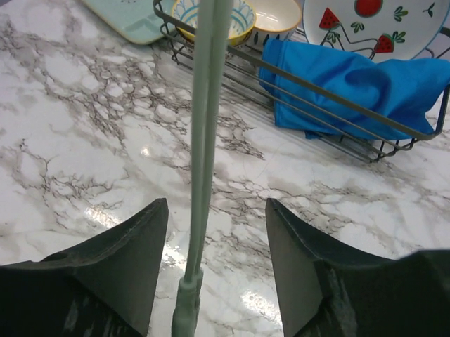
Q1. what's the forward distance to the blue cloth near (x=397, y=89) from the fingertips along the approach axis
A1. Still 20.7 cm.

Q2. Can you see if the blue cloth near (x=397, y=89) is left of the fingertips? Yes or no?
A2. no

